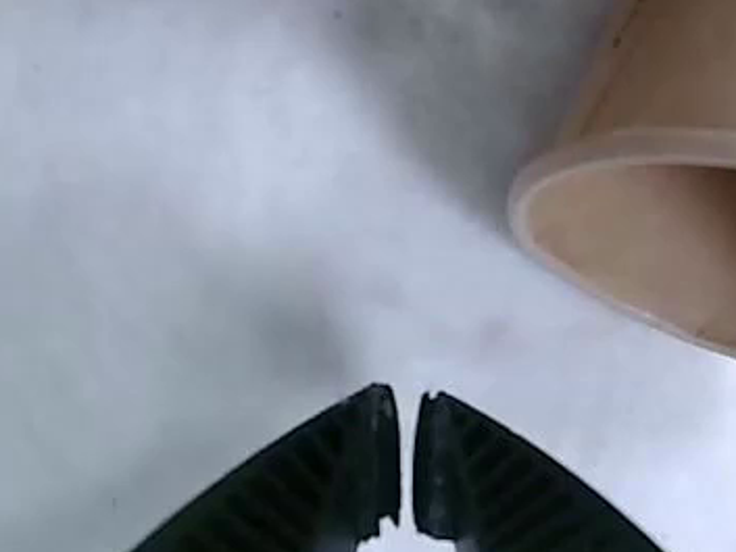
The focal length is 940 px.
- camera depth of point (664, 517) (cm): 17.9
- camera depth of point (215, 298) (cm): 15.9
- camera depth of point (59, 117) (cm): 15.3
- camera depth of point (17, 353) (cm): 15.1
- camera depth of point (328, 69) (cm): 16.4
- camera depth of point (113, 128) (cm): 15.5
